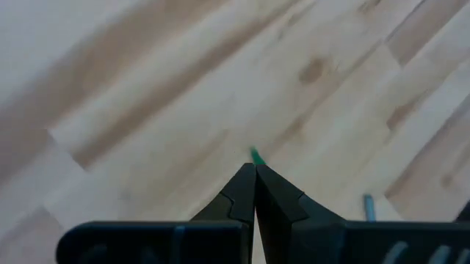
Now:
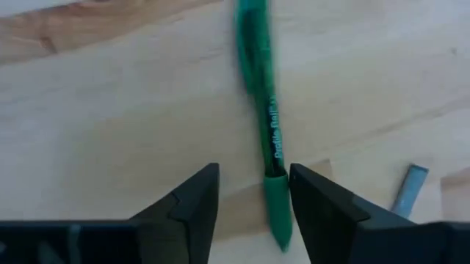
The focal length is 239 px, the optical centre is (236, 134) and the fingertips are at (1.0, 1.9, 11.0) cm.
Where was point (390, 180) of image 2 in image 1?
[357, 205]
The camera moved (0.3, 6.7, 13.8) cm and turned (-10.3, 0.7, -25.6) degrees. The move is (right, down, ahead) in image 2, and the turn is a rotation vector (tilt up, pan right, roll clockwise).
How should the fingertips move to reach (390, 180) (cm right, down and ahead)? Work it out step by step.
Same point in image 1: (357, 205)
Lens distortion: small
Corrected for the turn = (357, 205) rotated by (10.3, -0.7, 25.6) degrees = (316, 203)
Shift in x = 316 − 390 = -74 px
Pixels from centre = 316 − 236 = 80 px
Depth = (focal length × move right − pixels from centre × move ahead) ÷ shift = (239 × 0.3 − 80 × 13.8) ÷ (-74) = (71.7 − 1104) ÷ (-74) = -1032.3 ÷ (-74) = 13.9 cm
Right of the camera ≈ 9.1 cm
Down from the camera ≈ 2.8 cm
From the fingertips = (right, down, depth) − fingertips = (9.1, 2.8, 13.9) − (1.0, 1.9, 11.0) = (8.1, 0.9, 2.9) cm
Would closing now pinch that exact spot? no
